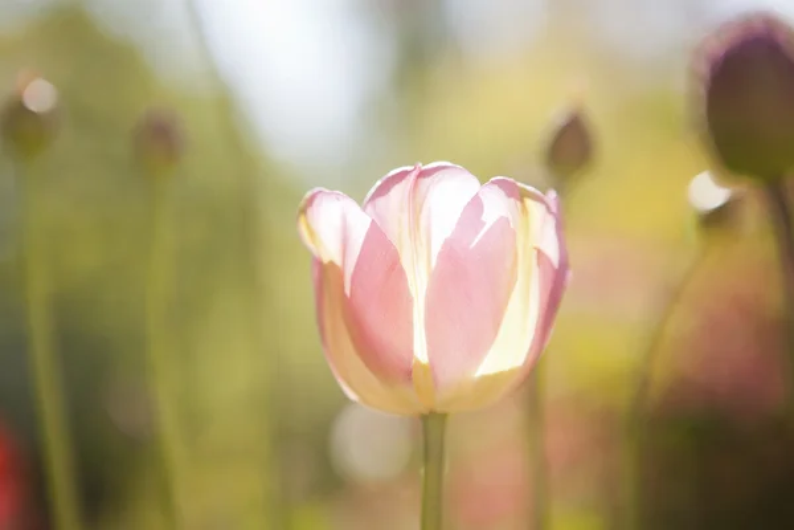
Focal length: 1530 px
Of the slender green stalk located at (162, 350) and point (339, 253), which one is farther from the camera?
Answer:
The slender green stalk located at (162, 350)
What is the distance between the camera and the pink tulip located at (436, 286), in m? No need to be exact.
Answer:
0.34 m
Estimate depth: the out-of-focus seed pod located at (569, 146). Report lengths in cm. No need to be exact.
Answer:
47 cm
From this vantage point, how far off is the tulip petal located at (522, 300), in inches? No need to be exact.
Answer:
13 in
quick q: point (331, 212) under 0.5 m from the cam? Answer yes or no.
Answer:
Yes
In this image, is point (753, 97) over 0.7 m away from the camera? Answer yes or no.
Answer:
No
